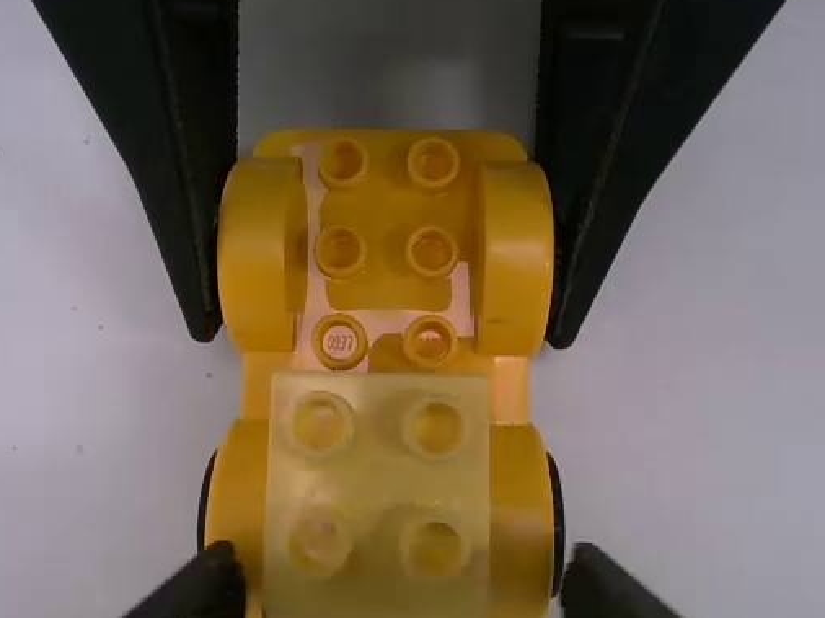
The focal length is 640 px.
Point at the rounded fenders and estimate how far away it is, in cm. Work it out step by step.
Pixel: (261, 260)
Endpoints: (262, 160), (262, 351)
Size in pixels = 351 - 160 = 191 px
Real size ≈ 3.2 cm
Distance from the camera = focal length * real size / size in pixels = 640 * 3.2 / 191 = 10.7 cm
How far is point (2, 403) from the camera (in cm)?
13.5
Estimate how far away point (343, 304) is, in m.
0.110
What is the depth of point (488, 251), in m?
0.102
